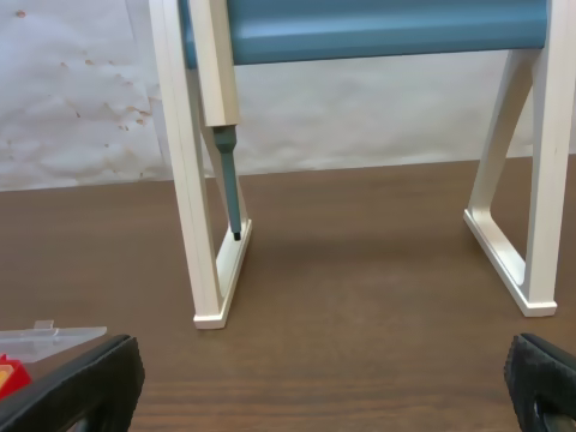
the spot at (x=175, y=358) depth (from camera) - 329 mm
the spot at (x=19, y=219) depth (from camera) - 581 mm
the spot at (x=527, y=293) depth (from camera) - 316 mm
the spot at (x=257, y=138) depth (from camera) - 616 mm
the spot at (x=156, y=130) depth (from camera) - 616 mm
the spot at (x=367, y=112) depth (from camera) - 587 mm
